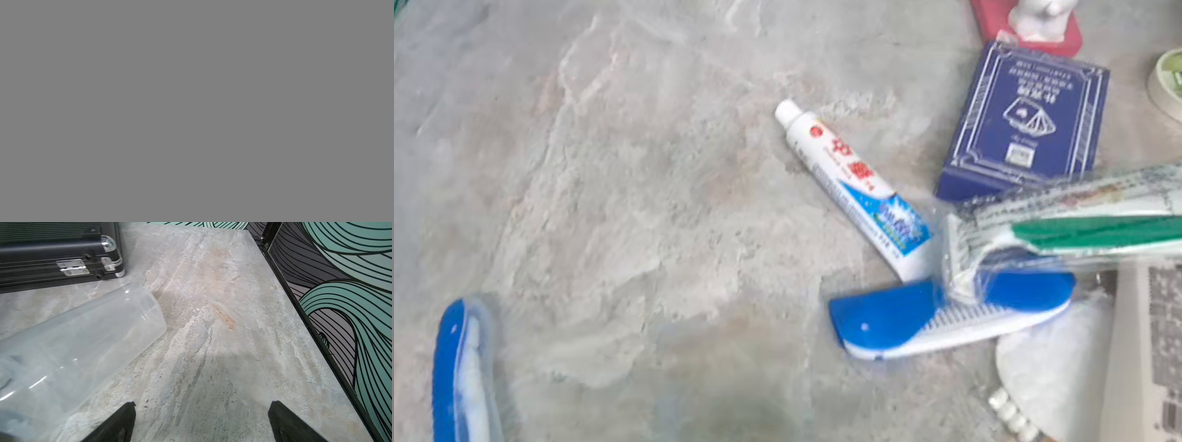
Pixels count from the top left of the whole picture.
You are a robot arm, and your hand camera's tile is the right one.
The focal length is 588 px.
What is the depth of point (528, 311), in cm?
24.7
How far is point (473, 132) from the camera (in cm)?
30.7
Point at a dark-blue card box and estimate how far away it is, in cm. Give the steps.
Pixel: (1027, 121)
Edge pixels: (960, 118), (1096, 152)
Size in pixels = sqrt((1096 - 960)**2 + (152 - 118)**2) = 140 px
Real size ~ 5.9 cm
Distance = focal length * real size / size in pixels = 588 * 5.9 / 140 = 24.8 cm
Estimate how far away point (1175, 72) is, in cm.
29.7
